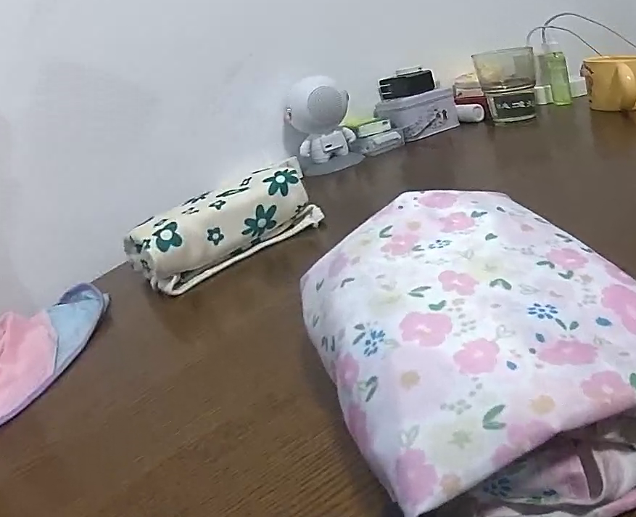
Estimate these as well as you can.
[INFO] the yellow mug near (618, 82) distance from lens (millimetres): 633
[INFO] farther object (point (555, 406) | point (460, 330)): point (460, 330)
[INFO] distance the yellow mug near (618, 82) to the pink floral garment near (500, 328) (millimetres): 649
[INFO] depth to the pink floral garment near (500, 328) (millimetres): 157
